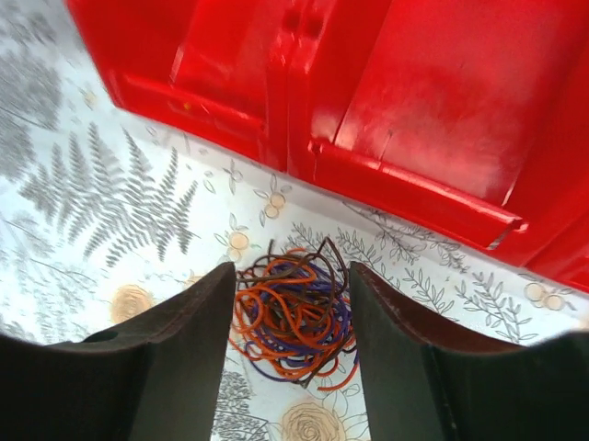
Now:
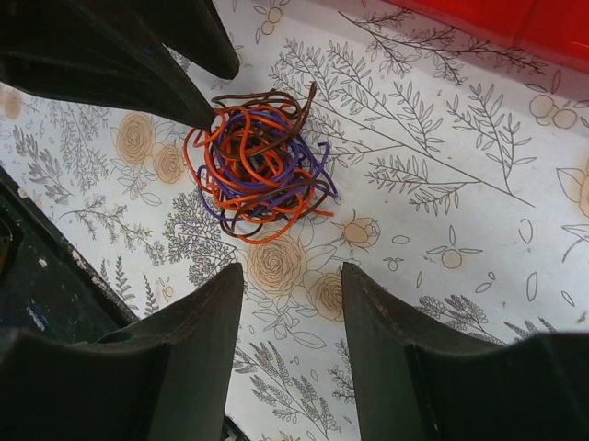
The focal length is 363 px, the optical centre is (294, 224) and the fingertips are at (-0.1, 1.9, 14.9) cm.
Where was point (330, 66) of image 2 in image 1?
[342, 251]
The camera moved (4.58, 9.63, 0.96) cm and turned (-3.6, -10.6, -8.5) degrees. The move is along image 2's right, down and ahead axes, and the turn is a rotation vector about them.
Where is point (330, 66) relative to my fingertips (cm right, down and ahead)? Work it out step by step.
Match in image 1: (342, 251)
Lens distortion: small
Corrected for the turn = (342, 251) rotated by (3.6, 10.6, 8.5) degrees = (409, 241)
Disparity in y = 241 - 66 = 175 px
Pixels from centre = 241 - 224 = 17 px
Depth = (focal length · move down - pixels from centre · move ahead) / disparity = (363 · 9.63 - 17 · 0.96) / 175 = (3495.69 - 16.32) / 175 = 3479.37 / 175 = 19.9 cm
Right of the camera = (x - centre x) · depth / focal length = (330 - 294) · 19.9 / 363 = 2.0 cm
Down from the camera = (y - centre y) · depth / focal length = (66 - 224) · 19.9 / 363 = -8.7 cm
Offset = (right, down, depth) - fingertips = (2.0, -8.7, 19.9) - (-0.1, 1.9, 14.9) = (2.1, -10.6, 5.0) cm
Would closing now pinch that exact spot? no
